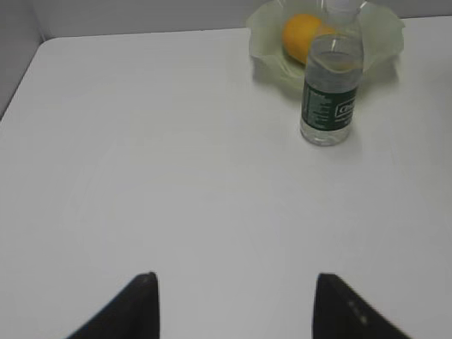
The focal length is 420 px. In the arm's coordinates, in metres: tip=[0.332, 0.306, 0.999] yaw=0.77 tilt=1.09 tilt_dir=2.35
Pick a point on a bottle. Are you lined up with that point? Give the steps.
Bottle: pixel (334, 57)
Where the gripper would land if it went straight down: below the picture
Error right in the picture ~ 0.102 m
Error up in the picture ~ 0.325 m
Picture right, in the arm's axes = (cos(yaw), sin(yaw)) = (cos(0.77), sin(0.77)) = (0.718, 0.696)
Picture up, in the arm's axes = (-sin(yaw), cos(yaw)) = (-0.696, 0.718)
Move = error right * picture right + error up * picture up = 0.102 * (0.718, 0.696) + 0.325 * (-0.696, 0.718) = (-0.153, 0.304) m
New position = tip + move = (0.332, 0.306) + (-0.153, 0.304) = (0.179, 0.610) m
Distance to move = sqrt((-0.153)**2 + 0.304**2) = 0.340 m
Lined up (within 0.02 m)? 0.340 >= 0.02, so no
